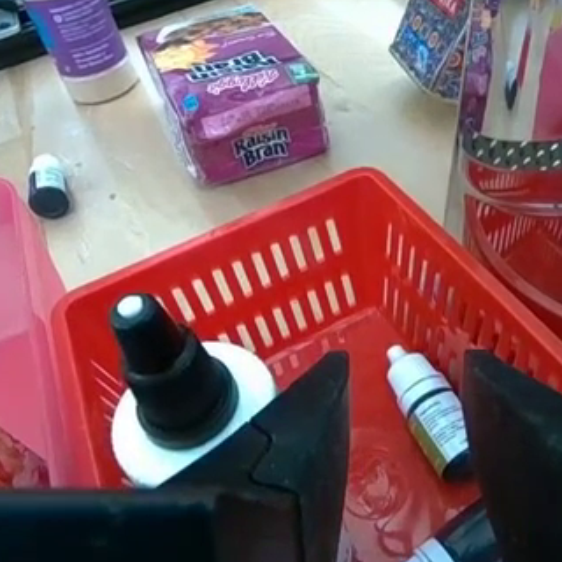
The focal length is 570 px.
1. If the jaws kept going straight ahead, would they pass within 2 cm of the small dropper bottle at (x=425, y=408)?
no
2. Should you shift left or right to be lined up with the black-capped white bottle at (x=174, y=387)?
That's left.
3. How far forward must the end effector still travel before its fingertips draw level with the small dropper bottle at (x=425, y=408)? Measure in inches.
Close to 1.9 in.
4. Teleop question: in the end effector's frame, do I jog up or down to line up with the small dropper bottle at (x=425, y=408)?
The gripper should go down.
